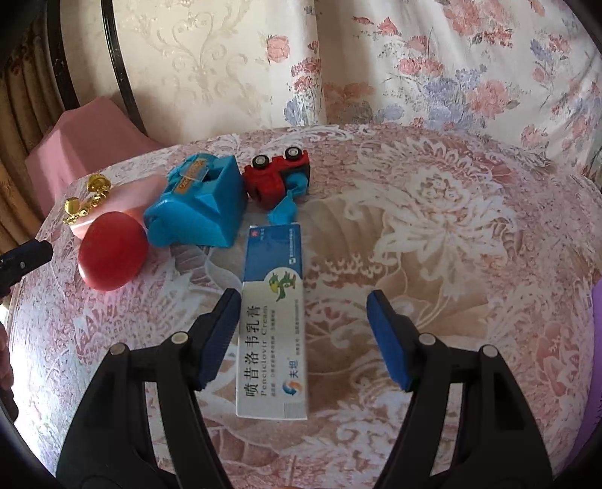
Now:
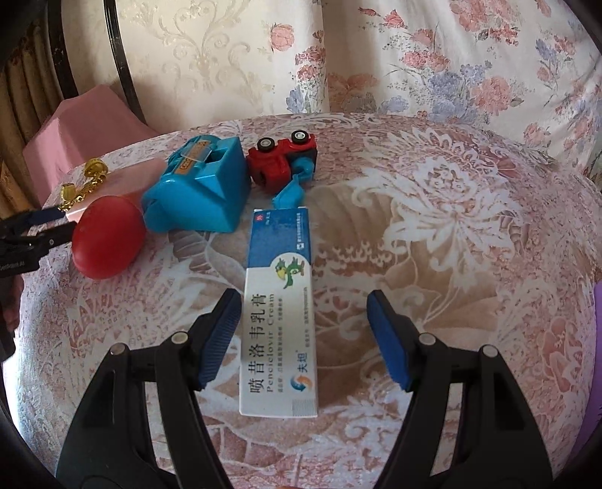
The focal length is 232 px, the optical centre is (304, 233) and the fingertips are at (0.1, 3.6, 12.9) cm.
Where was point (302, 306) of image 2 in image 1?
[294, 317]
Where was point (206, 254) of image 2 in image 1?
[206, 267]
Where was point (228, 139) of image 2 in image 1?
[224, 158]
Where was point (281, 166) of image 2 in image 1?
[276, 182]
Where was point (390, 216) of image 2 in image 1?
[381, 228]
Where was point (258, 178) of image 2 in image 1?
[254, 194]
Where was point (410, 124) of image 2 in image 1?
[404, 134]
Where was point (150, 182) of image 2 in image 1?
[151, 199]
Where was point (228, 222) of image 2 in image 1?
[226, 237]
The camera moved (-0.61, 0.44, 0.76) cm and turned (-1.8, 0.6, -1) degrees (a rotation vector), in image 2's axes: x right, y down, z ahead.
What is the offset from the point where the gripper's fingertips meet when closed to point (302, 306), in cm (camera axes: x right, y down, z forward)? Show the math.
Same point in image 1: (294, 317)
Lens distortion: small
With the camera's turn undone = (294, 317) rotated by (1.8, -0.6, 1) degrees = (290, 309)
Shift in x = 290 - 302 = -12 px
Pixels from centre = 290 - 304 = -14 px
Depth = (focal length * move right - pixels from centre * move ahead) / shift = (232 * (-0.61) - (-14) * 0.76) / (-12) = (-141.52 - (-10.64)) / (-12) = -130.88 / (-12) = 10.9 cm
Right of the camera = (x - centre x) * depth / focal length = (302 - 304) * 10.9 / 232 = -0.1 cm
Down from the camera = (y - centre y) * depth / focal length = (306 - 233) * 10.9 / 232 = 3.4 cm
From the fingertips = (right, down, depth) - fingertips = (-0.1, 3.4, 10.9) - (0.1, 3.6, 12.9) = (-0.2, -0.2, -2.0) cm
Would closing now pinch that exact spot? yes
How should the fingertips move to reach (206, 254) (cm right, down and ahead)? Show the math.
Same point in image 1: (206, 267)
Lens distortion: small
With the camera's turn undone = (206, 267) rotated by (1.8, -0.6, 1) degrees = (203, 258)
Shift in y = 258 - 254 = 4 px, too small to triangulate
Estimated depth: about 14.6 cm
Right of the camera: about -6.6 cm
Down from the camera: about 1.4 cm
From the fingertips = (right, down, depth) - fingertips = (-6.6, 1.4, 14.6) - (0.1, 3.6, 12.9) = (-6.7, -2.2, 1.7) cm
Would closing now pinch that exact spot? no
